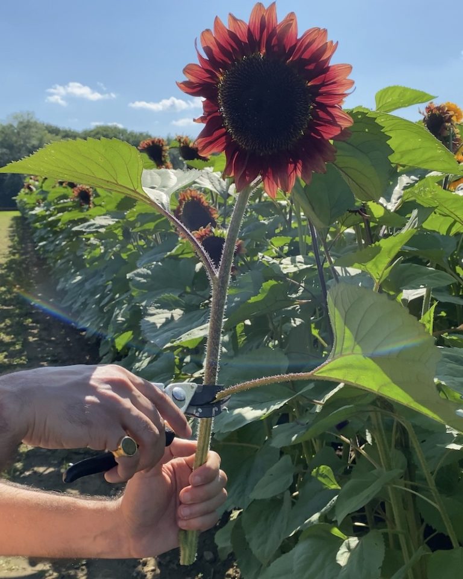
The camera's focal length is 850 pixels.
Input: Depth estimate for the pruning shears, please. A rough figure will do. Reply in plain English.
Output: 940 millimetres from the camera.
Input: Give me the depth of the black shear handle at [99, 463]. A rough figure will do. Reply in plain English.
Output: Estimated at 944 millimetres.
Input: Give an estimate of the distance between the black shear handle at [99, 463] and the sunflower stem at [214, 351]. A rough figure will do. Reply in plain English.
Output: That's roughly 206 millimetres.
